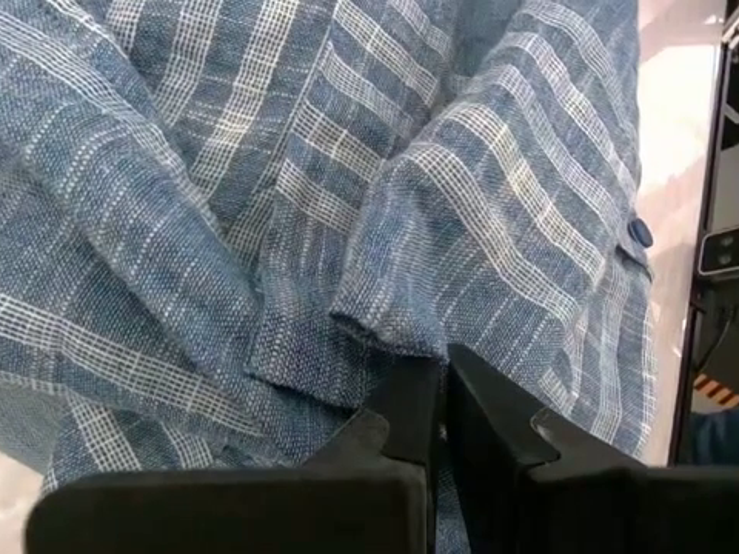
How far off is the striped cloth located at (390, 333) from whoever took this picture?
(a) 14.6 centimetres
(b) 9.4 centimetres
(c) 6.1 centimetres
(d) 22.6 centimetres
Answer: b
depth of the point at (718, 293)
(a) 20.5 centimetres
(b) 41.1 centimetres
(c) 29.0 centimetres
Answer: b
Is the point at (590, 457) at a shallower depth than the point at (26, 205)?
(a) Yes
(b) No
Answer: a
